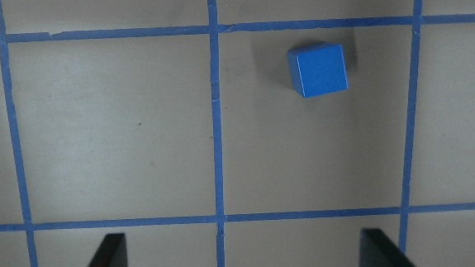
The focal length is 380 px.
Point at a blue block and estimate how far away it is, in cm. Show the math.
Location: (318, 71)
Opposite edges: (313, 45), (323, 94)
Size in pixels = √((323 − 313)² + (94 − 45)²) = 50 px
Physical size ≈ 5.4 cm
Distance = focal length × physical size / size in pixels = 380 × 5.4 / 50 = 41.0 cm
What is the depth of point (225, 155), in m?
0.48
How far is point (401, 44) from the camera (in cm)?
45.4
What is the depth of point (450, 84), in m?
0.46
